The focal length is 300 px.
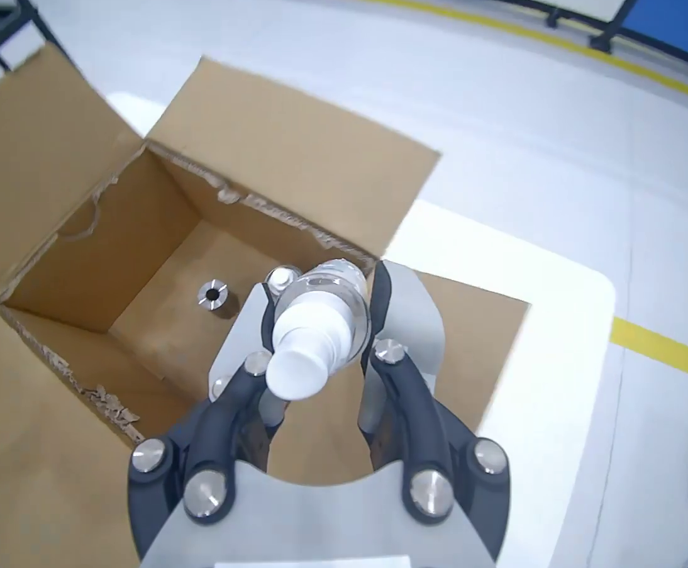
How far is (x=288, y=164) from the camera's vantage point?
29.4cm

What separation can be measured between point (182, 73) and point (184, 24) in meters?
0.471

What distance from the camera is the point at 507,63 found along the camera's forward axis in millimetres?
1547

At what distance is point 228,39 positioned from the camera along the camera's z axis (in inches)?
63.02

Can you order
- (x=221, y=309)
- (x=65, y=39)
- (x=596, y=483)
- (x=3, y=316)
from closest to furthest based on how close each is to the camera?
(x=3, y=316) → (x=221, y=309) → (x=596, y=483) → (x=65, y=39)

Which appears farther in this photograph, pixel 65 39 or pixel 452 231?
pixel 65 39

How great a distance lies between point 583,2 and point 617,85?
0.490 meters

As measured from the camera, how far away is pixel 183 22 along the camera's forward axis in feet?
5.442

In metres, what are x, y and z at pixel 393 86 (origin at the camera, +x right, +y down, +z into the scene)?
(0.233, -0.960, 1.478)

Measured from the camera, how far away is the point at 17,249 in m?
0.273

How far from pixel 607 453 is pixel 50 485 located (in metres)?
1.359

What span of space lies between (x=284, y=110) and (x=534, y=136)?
1500mm

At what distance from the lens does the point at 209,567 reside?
5.1 cm

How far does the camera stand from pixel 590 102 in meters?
1.468

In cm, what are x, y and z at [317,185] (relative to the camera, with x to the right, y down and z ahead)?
(-2.9, -8.8, 28.7)

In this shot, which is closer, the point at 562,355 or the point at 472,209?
the point at 562,355

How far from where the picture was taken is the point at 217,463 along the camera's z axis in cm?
6.2
